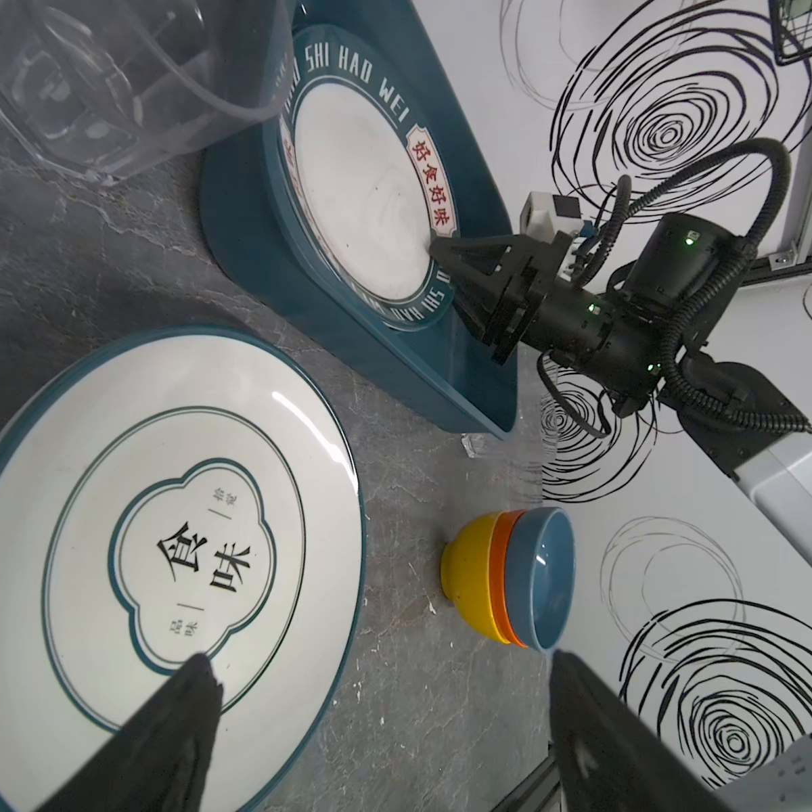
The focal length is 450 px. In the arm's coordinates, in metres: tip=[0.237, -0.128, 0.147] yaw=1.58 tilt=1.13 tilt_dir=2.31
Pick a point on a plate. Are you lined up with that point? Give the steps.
Plate: at (157, 526)
Going straight down, the gripper lands at: (72, 604)
Error right in the picture ≈ 0.030 m
Error up in the picture ≈ 0.024 m
Picture right, in the arm's axes = (cos(yaw), sin(yaw)) = (cos(1.58), sin(1.58)) = (-0.009, 1.000)
Picture up, in the arm's axes = (-sin(yaw), cos(yaw)) = (-1.000, -0.009)
Move = error right × picture right + error up × picture up = 0.030 × (-0.009, 1.000) + 0.024 × (-1.000, -0.009) = (-0.024, 0.030) m
New position = tip + move = (0.237, -0.128) + (-0.024, 0.030) = (0.213, -0.098) m
Length of the move = √((-0.024)² + 0.030²) = 0.038 m
Lined up (within 0.02 m)? 0.038 ≥ 0.02, so no
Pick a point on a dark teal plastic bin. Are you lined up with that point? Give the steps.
Dark teal plastic bin: at (396, 356)
Going straight down, the gripper lands at: (72, 604)
Error right in the picture ≈ 0.148 m
Error up in the picture ≈ 0.116 m
Picture right, in the arm's axes = (cos(yaw), sin(yaw)) = (cos(1.58), sin(1.58)) = (-0.009, 1.000)
Picture up, in the arm's axes = (-sin(yaw), cos(yaw)) = (-1.000, -0.009)
Move = error right × picture right + error up × picture up = 0.148 × (-0.009, 1.000) + 0.116 × (-1.000, -0.009) = (-0.117, 0.147) m
New position = tip + move = (0.237, -0.128) + (-0.117, 0.147) = (0.120, 0.019) m
Length of the move = √((-0.117)² + 0.147²) = 0.188 m
Lined up (within 0.02 m)? 0.188 ≥ 0.02, so no
